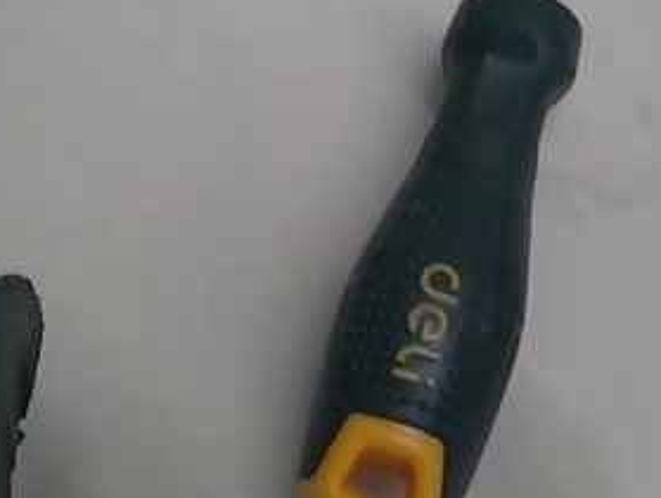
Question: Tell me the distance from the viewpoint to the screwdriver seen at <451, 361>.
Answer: 11.9 cm

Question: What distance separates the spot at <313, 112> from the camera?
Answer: 15.2 cm

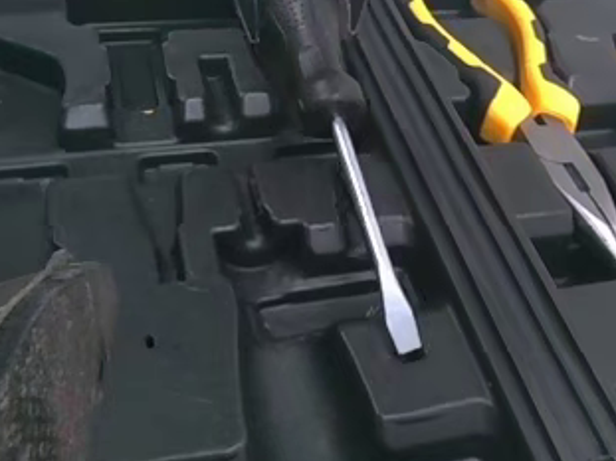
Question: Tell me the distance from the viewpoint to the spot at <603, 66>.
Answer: 28.1 cm

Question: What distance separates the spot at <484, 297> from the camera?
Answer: 19.8 cm

